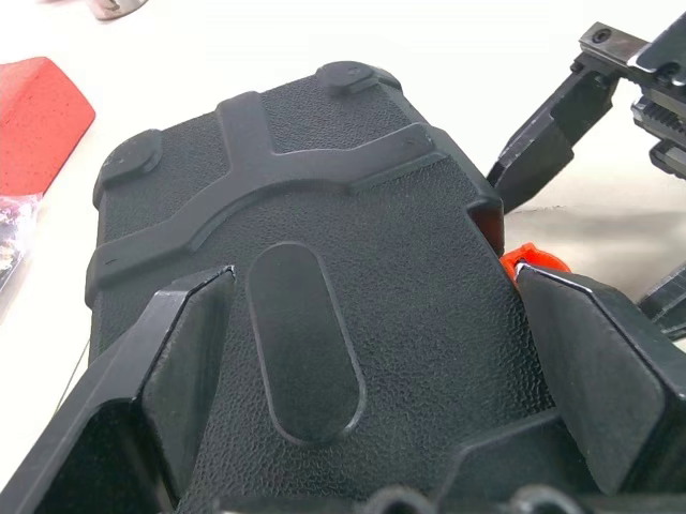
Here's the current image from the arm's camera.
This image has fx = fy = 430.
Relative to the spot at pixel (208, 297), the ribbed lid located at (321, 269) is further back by 4.0 centimeters.
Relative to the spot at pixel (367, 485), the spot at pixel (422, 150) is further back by 4.7 centimeters.
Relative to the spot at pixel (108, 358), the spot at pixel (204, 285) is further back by 2.1 centimeters.
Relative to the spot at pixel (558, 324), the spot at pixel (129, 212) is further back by 7.5 centimeters.
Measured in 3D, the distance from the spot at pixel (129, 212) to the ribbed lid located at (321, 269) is 8.4 centimeters.
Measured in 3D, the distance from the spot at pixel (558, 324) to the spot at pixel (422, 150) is 7.6 centimeters.
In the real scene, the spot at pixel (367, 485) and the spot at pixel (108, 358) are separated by 6.0 centimeters, point to point.
